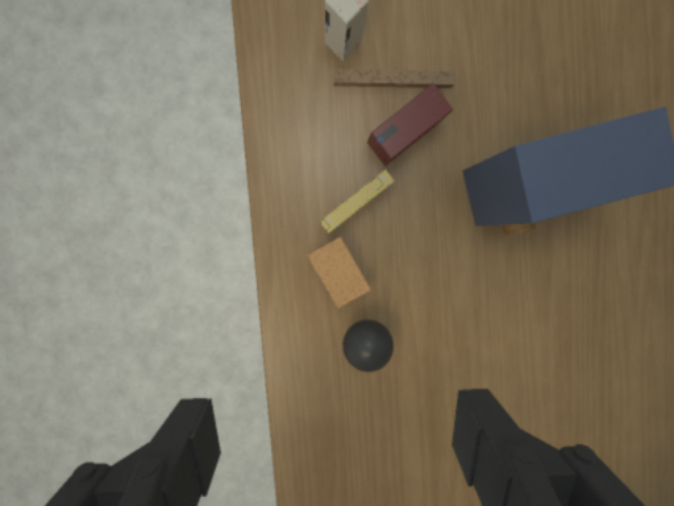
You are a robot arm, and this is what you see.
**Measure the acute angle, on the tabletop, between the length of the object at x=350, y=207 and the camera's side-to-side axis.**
roughly 38°

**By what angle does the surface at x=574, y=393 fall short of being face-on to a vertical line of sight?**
roughly 0°

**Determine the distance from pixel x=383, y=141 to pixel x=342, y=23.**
roughly 0.087 m

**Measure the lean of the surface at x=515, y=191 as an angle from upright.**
roughly 0°

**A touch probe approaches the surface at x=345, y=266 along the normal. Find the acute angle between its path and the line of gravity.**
roughly 0°

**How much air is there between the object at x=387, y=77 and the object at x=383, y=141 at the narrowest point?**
roughly 0.009 m

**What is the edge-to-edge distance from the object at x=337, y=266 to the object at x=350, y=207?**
roughly 0.007 m

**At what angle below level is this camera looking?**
roughly 86°

